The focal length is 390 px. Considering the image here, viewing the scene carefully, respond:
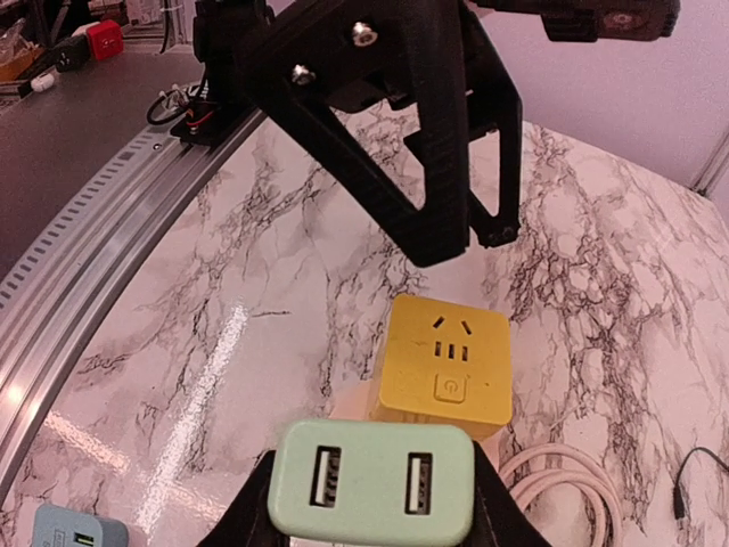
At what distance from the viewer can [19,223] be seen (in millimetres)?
304

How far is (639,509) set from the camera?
0.193 meters

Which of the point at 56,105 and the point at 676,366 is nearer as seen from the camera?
the point at 676,366

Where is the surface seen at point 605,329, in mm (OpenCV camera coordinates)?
(215, 51, 290)

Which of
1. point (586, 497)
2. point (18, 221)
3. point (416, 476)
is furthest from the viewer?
point (18, 221)

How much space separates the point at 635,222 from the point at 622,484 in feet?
1.044

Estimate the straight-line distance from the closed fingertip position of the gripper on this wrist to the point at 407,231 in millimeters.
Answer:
64

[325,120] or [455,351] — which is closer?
[325,120]

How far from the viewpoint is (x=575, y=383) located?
0.257 metres

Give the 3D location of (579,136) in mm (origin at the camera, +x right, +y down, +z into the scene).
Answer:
(379, -228, 566)

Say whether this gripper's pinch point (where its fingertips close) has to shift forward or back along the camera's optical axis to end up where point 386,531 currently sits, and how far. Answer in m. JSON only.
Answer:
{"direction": "back", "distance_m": 0.033}

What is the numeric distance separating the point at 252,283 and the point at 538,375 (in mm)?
224

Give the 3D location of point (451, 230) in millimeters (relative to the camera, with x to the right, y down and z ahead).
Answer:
(25, -10, 98)

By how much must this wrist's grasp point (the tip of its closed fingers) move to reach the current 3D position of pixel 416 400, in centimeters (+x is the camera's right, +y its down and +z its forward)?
(2.4, 0.1, 5.9)

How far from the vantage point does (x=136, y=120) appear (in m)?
0.429

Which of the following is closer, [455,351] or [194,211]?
[455,351]

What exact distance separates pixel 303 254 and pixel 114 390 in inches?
6.96

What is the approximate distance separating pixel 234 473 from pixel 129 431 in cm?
7.5

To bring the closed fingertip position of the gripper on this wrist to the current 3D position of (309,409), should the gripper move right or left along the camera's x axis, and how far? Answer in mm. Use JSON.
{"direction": "left", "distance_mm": 30}

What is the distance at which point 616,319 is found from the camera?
0.977ft

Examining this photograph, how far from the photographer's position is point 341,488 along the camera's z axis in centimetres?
6.6

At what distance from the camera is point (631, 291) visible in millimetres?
321

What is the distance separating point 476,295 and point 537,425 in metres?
0.112

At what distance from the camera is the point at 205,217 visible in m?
0.330

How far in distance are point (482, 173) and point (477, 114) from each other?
0.243 meters

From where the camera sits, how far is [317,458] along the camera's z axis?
0.071 metres

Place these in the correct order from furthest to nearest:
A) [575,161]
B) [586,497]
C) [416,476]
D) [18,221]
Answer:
1. [575,161]
2. [18,221]
3. [586,497]
4. [416,476]
